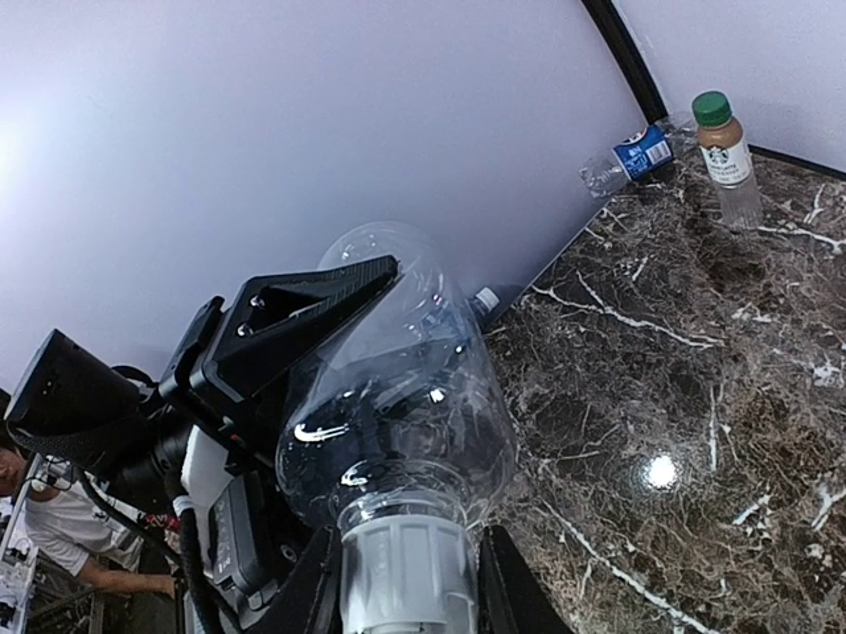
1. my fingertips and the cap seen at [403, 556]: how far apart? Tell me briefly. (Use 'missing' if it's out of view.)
17 mm away.
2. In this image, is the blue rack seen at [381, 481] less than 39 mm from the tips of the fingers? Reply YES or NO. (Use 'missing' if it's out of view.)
missing
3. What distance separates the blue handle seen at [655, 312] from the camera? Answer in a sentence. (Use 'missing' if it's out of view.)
missing
